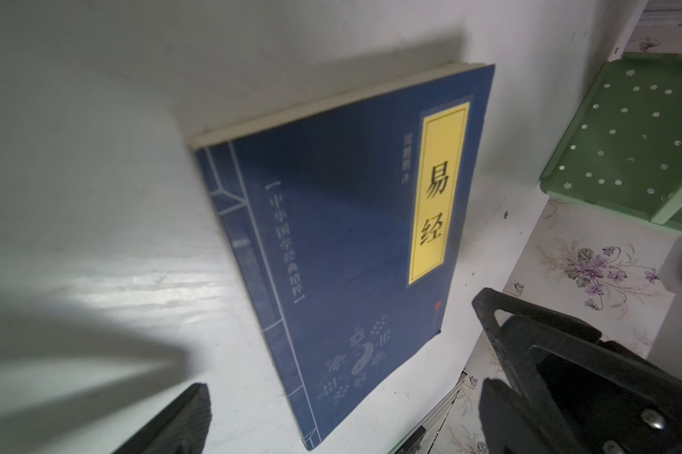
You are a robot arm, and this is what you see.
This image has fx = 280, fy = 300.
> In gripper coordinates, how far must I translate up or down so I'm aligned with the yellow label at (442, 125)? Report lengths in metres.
up by 0.074
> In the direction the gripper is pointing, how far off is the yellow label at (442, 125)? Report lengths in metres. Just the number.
0.067
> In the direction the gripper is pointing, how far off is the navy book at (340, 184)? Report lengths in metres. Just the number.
0.033
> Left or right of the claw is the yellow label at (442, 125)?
right
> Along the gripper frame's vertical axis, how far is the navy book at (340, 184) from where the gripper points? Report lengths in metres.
up by 0.059
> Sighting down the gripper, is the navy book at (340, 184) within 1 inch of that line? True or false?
false
